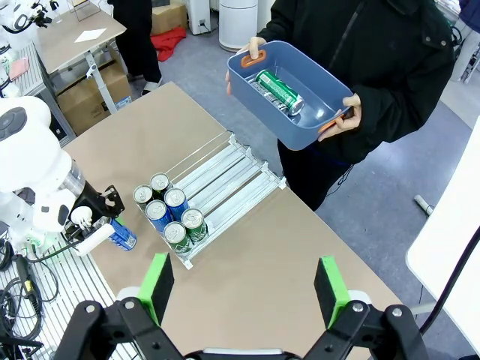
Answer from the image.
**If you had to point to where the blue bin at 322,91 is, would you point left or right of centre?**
Right.

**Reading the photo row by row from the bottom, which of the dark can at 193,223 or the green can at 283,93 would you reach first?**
The dark can.

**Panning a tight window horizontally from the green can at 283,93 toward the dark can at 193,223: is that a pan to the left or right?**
Left.

